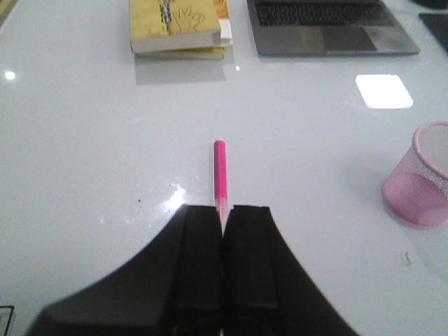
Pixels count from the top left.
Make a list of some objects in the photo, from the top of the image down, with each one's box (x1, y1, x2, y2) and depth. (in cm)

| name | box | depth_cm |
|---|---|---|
| laptop | [247, 0, 420, 56] | 68.0 |
| yellow book | [130, 0, 220, 54] | 57.0 |
| yellow book | [137, 0, 232, 59] | 61.2 |
| pink mesh pen holder | [382, 122, 448, 227] | 38.0 |

